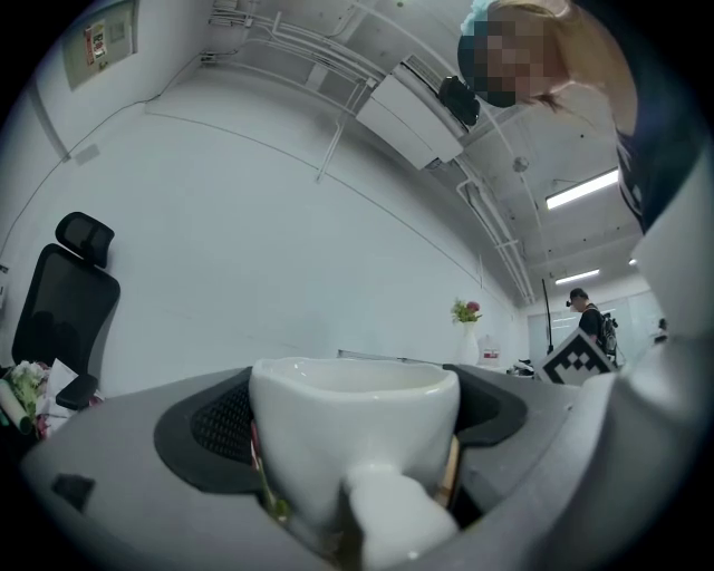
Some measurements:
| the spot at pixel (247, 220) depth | 78.2cm |
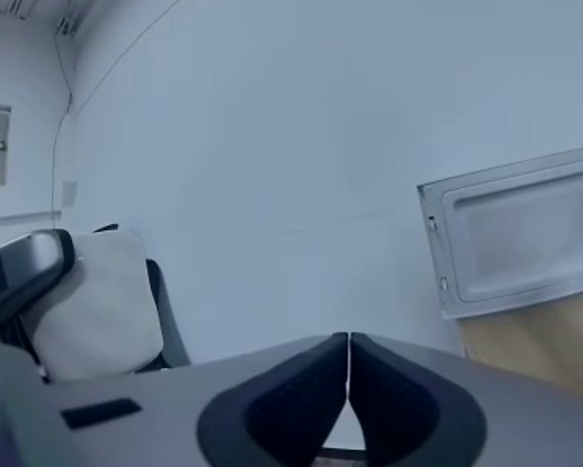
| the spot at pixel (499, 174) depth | 27.5cm |
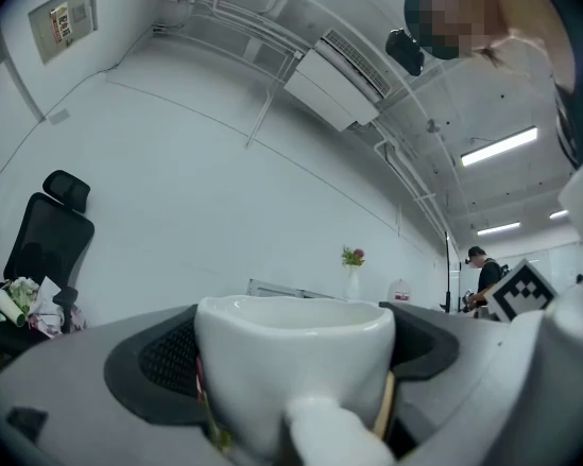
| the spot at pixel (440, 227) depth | 297.7cm |
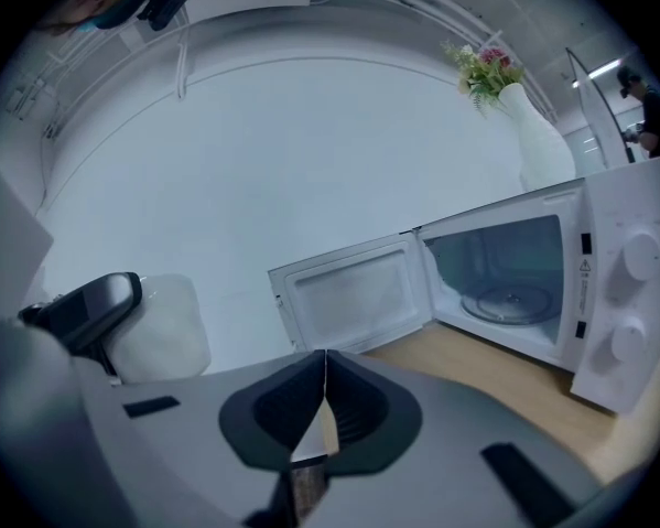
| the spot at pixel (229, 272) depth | 48.3cm |
